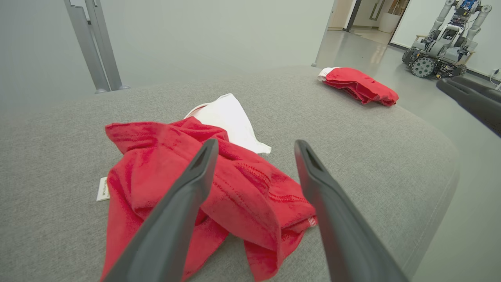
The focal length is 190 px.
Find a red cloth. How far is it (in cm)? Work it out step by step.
Pixel: (346, 78)
Edges: (331, 71), (393, 104)
Size in pixels = sqrt((393 - 331)**2 + (104 - 71)**2) = 70 px
Physical size ~ 16.7 cm
Depth = focal length * physical size / size in pixels = 190 * 16.7 / 70 = 45.3 cm
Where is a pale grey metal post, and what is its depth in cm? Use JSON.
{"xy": [75, 11], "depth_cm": 45.8}
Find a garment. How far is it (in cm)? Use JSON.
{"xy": [221, 114], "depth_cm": 24.6}
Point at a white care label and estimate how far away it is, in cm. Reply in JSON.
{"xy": [103, 193], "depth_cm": 18.5}
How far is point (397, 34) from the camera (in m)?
3.407
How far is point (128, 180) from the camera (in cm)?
15.3
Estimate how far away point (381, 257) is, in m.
0.052
